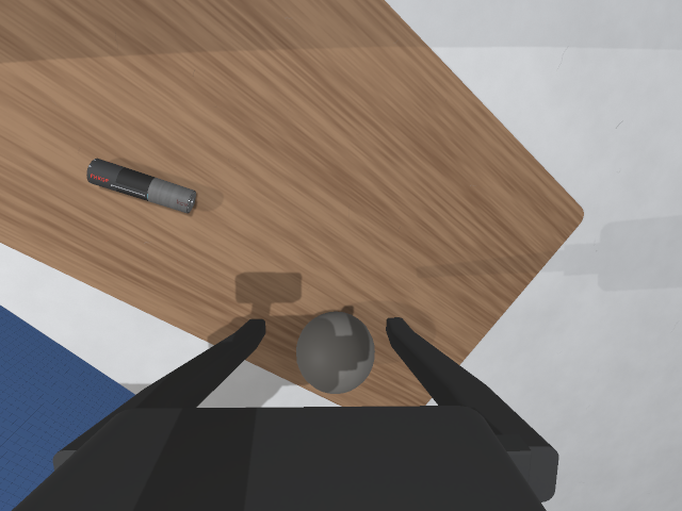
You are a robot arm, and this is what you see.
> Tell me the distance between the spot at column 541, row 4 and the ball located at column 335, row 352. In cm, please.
around 31.9 cm
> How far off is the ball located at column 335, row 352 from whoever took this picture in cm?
around 22.9 cm
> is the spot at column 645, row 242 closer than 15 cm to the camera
no
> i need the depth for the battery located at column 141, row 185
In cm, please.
around 21.3 cm
